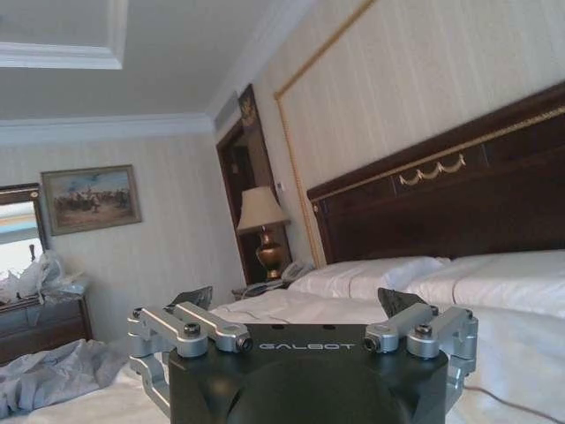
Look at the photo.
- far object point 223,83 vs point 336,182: Point 223,83.
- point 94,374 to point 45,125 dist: 3.0 m.
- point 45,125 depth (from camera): 3.2 m.
